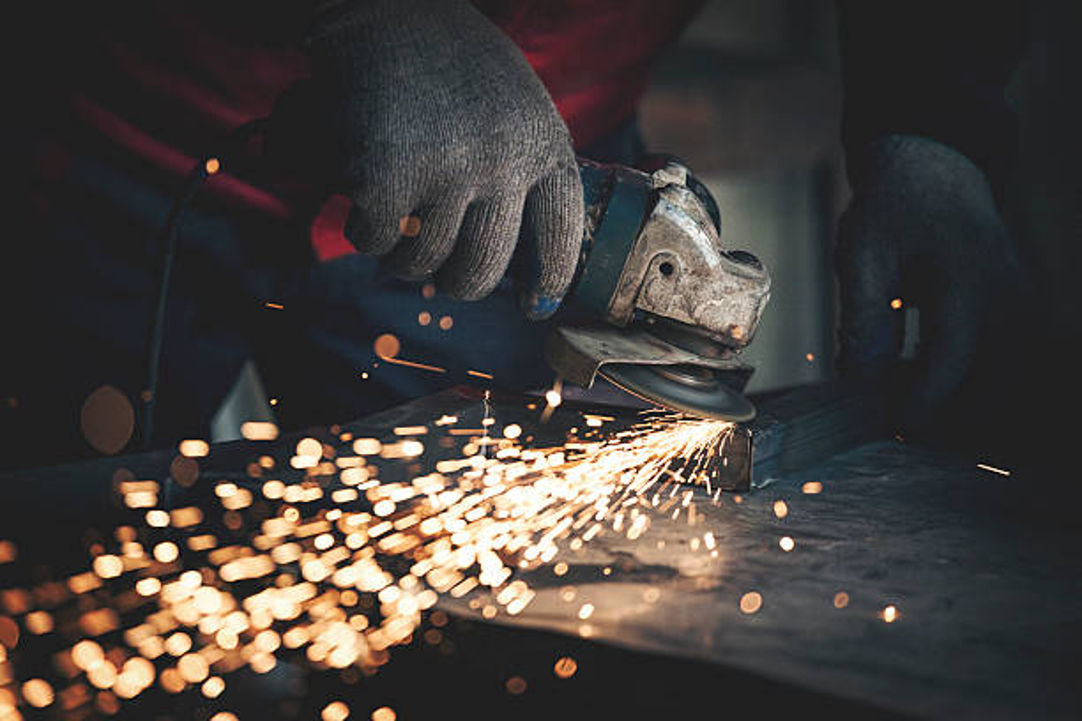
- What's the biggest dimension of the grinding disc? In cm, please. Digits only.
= 10.2
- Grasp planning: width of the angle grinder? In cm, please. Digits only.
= 14.3
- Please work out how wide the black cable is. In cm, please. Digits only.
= 0.8
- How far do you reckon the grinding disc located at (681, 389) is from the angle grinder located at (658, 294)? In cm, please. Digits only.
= 6.3
